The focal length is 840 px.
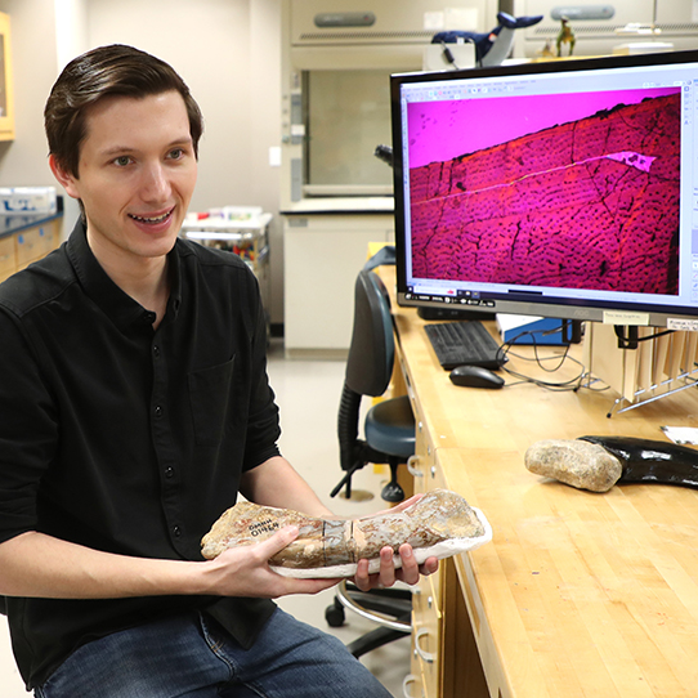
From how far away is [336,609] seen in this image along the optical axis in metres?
2.29

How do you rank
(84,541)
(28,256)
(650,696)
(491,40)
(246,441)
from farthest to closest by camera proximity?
(28,256)
(491,40)
(246,441)
(84,541)
(650,696)

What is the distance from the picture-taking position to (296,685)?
1.09 meters

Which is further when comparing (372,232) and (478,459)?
(372,232)

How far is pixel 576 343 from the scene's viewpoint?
76.1 inches

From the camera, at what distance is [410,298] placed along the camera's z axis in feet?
5.25

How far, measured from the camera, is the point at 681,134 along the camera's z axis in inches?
47.1

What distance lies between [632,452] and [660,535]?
0.18 m

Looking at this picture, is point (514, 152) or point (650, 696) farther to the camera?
point (514, 152)

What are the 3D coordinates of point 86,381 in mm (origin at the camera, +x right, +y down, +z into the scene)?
(-331, 41, 1075)

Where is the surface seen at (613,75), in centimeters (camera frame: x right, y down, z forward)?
(40, -42, 125)

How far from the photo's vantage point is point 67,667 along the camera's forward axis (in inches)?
41.2

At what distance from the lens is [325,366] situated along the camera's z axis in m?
4.88

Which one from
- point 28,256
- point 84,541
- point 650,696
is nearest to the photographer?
point 650,696

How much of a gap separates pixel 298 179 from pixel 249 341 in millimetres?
3715

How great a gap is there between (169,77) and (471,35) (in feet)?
6.39

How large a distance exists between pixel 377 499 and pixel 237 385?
1.85m

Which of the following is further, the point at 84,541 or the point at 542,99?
the point at 542,99

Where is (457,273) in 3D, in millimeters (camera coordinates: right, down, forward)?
(199, -138, 1520)

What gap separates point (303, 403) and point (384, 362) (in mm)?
2110

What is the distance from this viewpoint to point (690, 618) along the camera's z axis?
810 millimetres

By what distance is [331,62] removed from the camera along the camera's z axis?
4668 mm

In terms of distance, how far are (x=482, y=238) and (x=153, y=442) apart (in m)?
0.68
